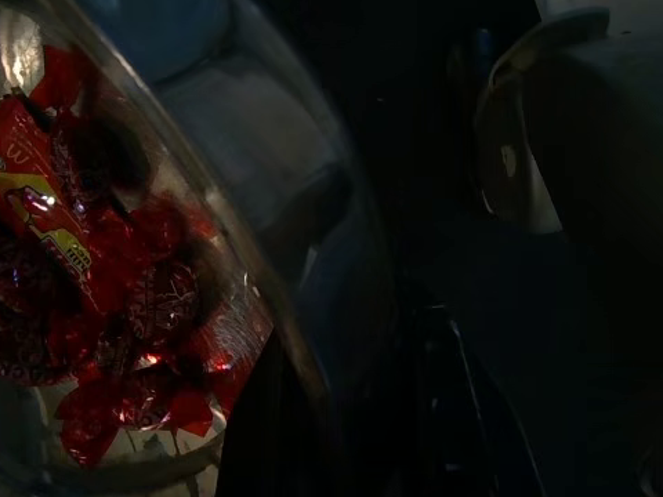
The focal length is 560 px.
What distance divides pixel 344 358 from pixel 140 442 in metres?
0.145

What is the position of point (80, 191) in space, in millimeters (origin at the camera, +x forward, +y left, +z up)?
(139, 64, 15)

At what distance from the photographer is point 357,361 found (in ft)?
0.236

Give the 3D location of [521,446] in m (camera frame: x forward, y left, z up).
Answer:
(0.066, -0.023, -0.024)

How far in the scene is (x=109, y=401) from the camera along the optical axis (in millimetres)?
171

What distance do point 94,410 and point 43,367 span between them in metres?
0.021

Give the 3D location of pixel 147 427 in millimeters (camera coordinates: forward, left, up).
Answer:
(167, 56, -55)

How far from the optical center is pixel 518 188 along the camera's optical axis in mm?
256

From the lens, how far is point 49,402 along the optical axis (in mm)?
189

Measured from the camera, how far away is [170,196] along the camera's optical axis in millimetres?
141

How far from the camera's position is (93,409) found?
0.175 meters

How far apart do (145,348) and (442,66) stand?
54.0cm

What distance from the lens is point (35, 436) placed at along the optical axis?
0.639 feet

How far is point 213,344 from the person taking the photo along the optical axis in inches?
6.33

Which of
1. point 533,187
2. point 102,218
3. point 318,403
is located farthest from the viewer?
point 533,187

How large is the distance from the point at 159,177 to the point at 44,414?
109 mm

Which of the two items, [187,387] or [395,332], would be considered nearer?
[395,332]

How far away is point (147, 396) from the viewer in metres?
0.165

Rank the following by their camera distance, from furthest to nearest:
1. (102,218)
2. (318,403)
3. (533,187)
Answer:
(533,187) → (102,218) → (318,403)

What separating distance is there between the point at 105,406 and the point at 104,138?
8.6 centimetres

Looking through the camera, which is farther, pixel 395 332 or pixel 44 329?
pixel 44 329

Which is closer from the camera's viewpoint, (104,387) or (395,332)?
(395,332)

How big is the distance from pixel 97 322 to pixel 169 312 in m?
0.029
